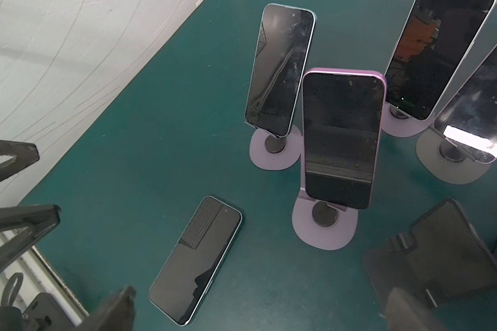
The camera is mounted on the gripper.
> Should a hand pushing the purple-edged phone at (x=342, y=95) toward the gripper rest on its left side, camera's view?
no
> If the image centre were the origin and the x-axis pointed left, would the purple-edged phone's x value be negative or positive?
negative
